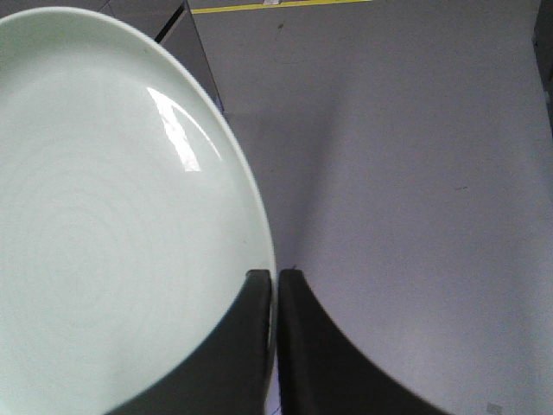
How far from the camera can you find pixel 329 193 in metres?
1.477

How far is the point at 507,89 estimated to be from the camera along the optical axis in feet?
5.345

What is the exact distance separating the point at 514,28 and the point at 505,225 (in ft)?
2.246

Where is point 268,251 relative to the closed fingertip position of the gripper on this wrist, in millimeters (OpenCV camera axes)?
(-2, -10, 26)

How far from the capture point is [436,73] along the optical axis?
1805mm

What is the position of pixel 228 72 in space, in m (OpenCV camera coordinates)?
(-0.235, -0.613, 2.164)

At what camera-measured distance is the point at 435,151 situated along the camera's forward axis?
149.4 cm

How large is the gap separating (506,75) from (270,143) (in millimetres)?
964

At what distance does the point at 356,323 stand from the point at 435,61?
1268 millimetres

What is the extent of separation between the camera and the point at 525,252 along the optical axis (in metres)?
1.161

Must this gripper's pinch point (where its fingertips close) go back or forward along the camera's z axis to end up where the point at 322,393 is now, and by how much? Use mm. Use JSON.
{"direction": "back", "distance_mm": 57}

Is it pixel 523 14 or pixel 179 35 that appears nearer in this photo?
pixel 179 35

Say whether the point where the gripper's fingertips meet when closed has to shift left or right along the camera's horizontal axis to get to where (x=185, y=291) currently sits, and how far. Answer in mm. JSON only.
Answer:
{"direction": "left", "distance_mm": 33}

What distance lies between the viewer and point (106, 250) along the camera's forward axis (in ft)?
0.551

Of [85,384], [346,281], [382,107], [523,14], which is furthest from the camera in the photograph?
[523,14]

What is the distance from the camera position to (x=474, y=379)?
97.9 cm

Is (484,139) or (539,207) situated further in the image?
(484,139)

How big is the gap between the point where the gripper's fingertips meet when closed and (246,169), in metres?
0.050

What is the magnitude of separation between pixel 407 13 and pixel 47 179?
207.2 cm

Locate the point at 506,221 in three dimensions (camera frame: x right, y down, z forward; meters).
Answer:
(0.668, 0.083, 1.238)

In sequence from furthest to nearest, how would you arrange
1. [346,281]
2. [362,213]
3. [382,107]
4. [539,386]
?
[382,107] > [362,213] > [346,281] > [539,386]

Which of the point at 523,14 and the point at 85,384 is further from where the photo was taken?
the point at 523,14

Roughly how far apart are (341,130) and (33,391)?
160.3 centimetres

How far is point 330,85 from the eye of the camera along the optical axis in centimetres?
193.0

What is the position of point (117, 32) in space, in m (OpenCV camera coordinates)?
(-0.059, -0.060, 0.161)

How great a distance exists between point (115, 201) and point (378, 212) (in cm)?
126.7

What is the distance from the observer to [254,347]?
0.077m
